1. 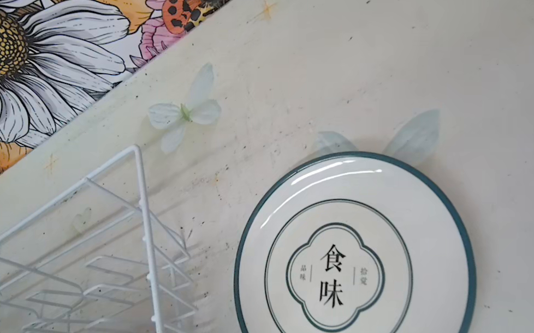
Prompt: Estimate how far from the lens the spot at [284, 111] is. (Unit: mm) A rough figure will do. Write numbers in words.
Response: Three hundred seventy-three millimetres.

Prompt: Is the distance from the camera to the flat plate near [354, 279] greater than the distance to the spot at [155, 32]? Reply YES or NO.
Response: NO.

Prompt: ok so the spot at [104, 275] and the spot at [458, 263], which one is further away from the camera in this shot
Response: The spot at [104, 275].

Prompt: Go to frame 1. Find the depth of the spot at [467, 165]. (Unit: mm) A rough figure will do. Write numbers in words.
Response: Two hundred seventy-three millimetres.

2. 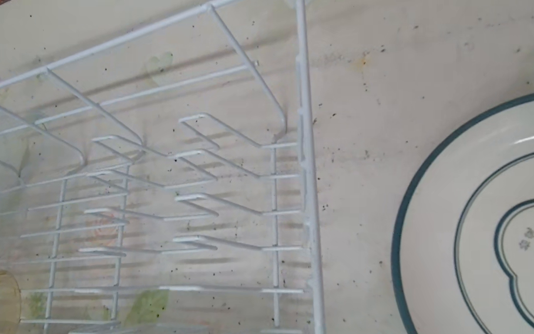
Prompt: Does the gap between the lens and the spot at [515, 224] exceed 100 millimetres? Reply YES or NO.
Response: YES.

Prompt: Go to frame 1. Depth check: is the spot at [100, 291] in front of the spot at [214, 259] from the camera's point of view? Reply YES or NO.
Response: NO.

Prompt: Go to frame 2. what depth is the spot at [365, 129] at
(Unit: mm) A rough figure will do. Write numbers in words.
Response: Two hundred ninety-five millimetres.

